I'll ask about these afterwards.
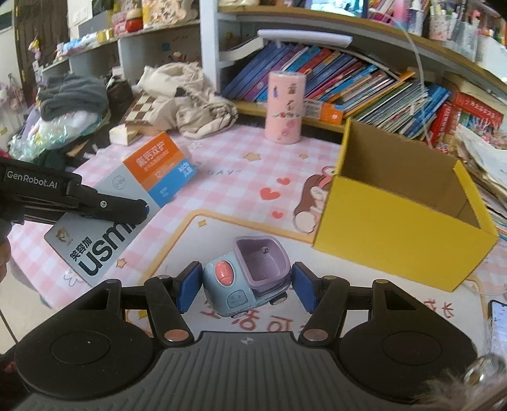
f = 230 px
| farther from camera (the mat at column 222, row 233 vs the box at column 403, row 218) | The mat. |
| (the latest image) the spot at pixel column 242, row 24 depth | 644 mm. |
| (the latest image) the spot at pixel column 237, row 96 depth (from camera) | 657 mm. |
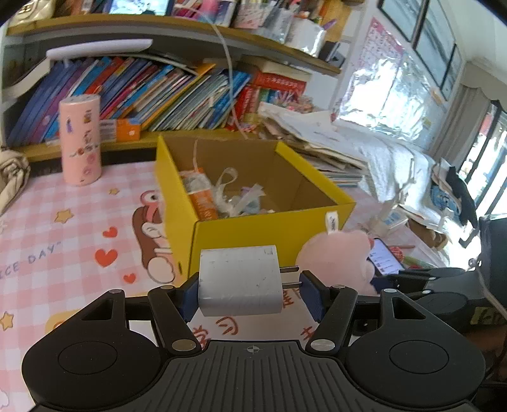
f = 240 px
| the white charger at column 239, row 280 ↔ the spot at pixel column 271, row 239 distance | 148 mm. |
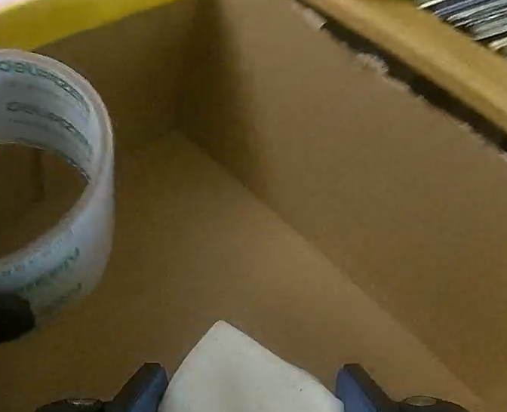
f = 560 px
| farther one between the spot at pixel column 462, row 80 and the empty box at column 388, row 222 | The spot at pixel column 462, row 80. |
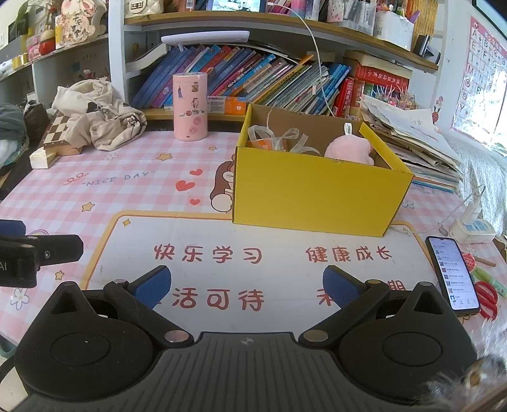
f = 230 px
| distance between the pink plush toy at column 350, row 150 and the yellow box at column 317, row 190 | 105 mm. |
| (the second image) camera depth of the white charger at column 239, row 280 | 130 mm. |
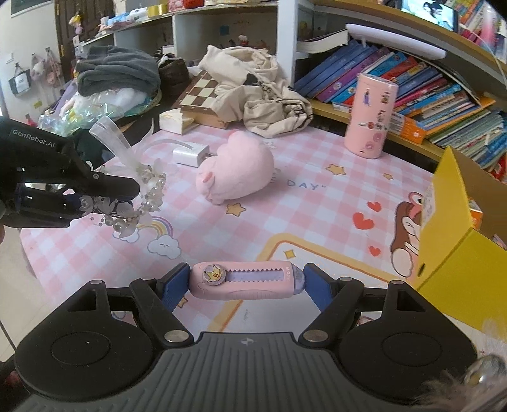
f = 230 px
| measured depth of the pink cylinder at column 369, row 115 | 374 mm. |
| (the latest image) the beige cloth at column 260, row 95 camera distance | 465 mm. |
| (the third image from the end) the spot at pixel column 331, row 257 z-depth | 291 mm. |
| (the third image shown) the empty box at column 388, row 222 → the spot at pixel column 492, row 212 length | 53 mm. |
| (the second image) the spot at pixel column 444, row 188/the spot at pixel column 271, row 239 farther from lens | The spot at pixel column 444, row 188. |
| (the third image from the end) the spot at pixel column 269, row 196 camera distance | 304 mm. |
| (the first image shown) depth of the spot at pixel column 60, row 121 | 454 mm. |
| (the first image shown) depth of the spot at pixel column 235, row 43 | 645 mm. |
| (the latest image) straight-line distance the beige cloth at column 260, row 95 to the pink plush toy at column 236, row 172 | 269 mm. |
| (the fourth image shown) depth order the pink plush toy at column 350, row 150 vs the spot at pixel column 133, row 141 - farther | The spot at pixel column 133, row 141. |
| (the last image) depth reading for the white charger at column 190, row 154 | 377 mm. |
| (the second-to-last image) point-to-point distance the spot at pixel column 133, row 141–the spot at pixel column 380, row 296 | 616 mm. |
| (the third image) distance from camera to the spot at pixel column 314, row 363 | 256 mm. |
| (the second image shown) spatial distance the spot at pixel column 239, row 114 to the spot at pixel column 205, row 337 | 607 mm. |
